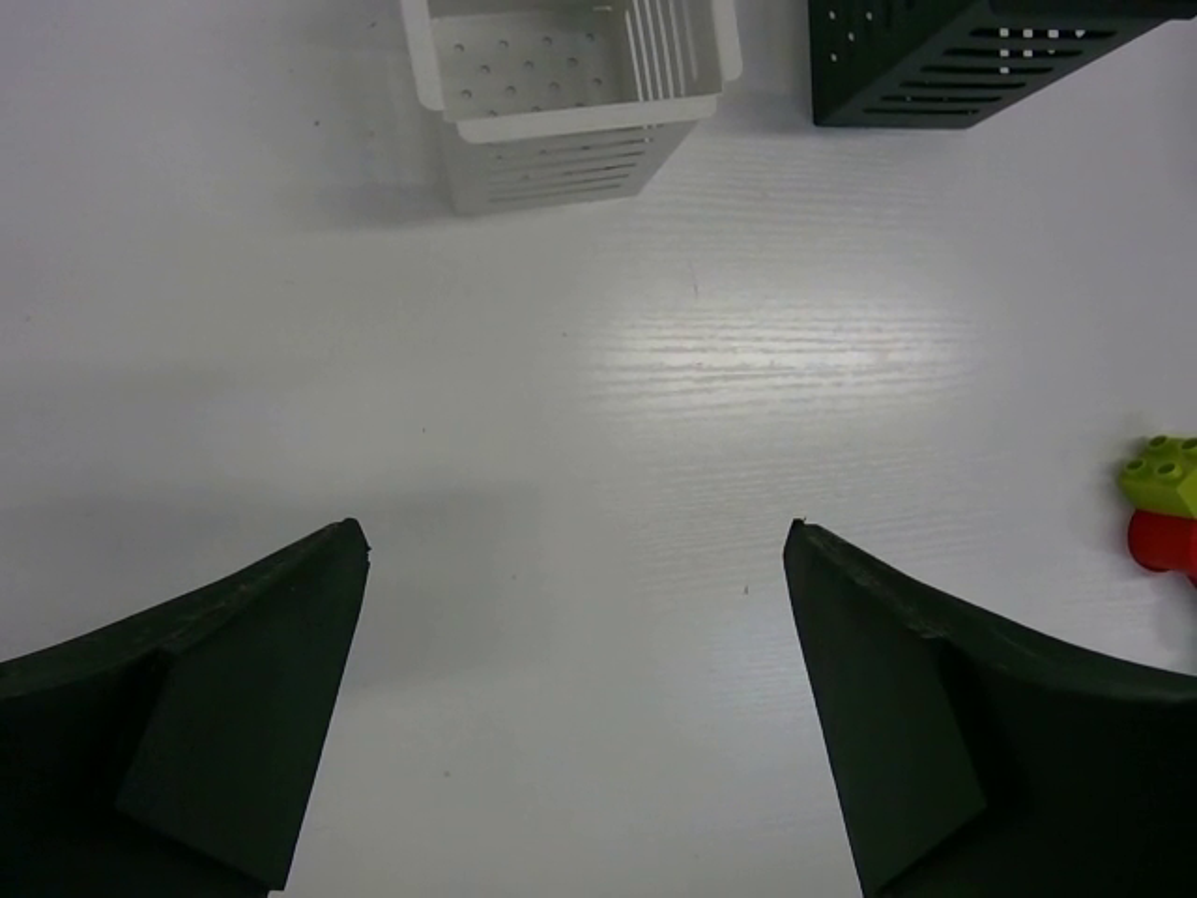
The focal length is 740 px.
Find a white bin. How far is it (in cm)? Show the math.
Position in the image: (580, 122)
Endpoints: (423, 106), (715, 106)
Apparent size = 715 - 423 = 292 px
Real size ≈ 7.5 cm
Distance = focal length · real size / apparent size = 740 · 7.5 / 292 = 19.0 cm
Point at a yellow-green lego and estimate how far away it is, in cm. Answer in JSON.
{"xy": [1156, 481], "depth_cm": 32.7}
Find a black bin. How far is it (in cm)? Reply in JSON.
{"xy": [894, 64], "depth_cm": 24.6}
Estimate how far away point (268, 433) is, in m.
0.279
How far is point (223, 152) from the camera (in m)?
0.269
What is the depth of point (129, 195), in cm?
26.5
